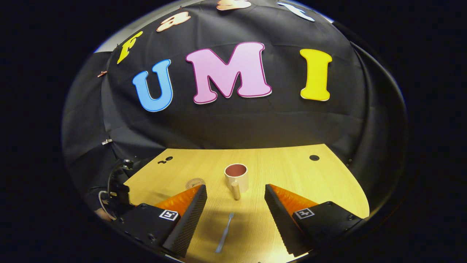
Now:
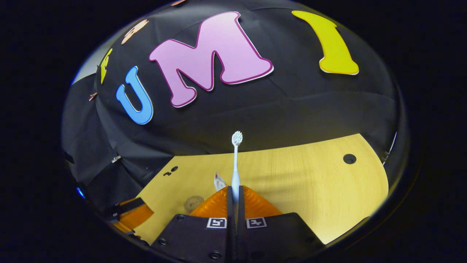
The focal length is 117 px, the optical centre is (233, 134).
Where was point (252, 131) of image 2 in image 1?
[246, 132]
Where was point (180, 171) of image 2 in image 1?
[175, 161]
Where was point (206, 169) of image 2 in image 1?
[202, 159]
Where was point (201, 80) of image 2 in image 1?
[224, 89]
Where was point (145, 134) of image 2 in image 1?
[146, 122]
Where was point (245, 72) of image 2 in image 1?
[253, 91]
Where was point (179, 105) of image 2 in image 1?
[199, 102]
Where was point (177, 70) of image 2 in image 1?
[208, 76]
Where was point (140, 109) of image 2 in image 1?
[157, 97]
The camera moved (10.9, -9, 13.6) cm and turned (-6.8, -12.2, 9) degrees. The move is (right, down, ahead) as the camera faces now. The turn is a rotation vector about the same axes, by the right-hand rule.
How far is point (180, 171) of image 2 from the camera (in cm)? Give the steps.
Same point in image 1: (175, 161)
Lens distortion: too large to triangulate
Depth by eye ≈ 57.8 cm
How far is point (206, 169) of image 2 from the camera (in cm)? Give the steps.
Same point in image 1: (202, 159)
Lens distortion: too large to triangulate
Depth by eye ≈ 51.8 cm
